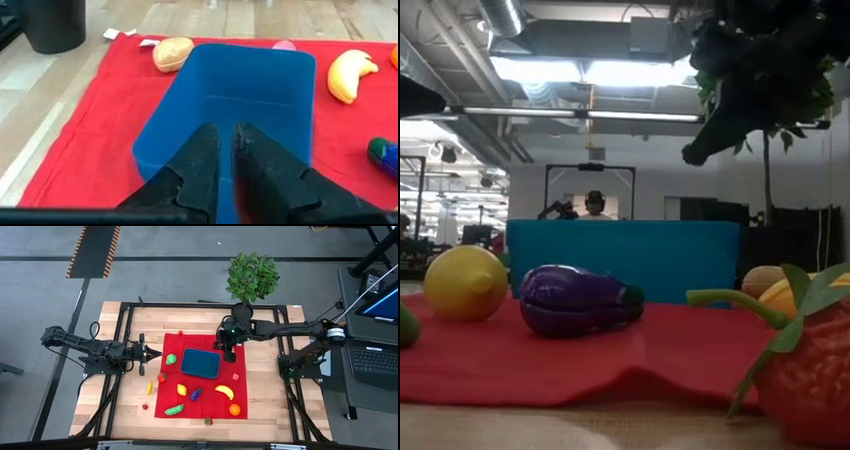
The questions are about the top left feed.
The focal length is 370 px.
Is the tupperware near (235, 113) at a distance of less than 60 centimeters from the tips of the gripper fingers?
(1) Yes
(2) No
(1)
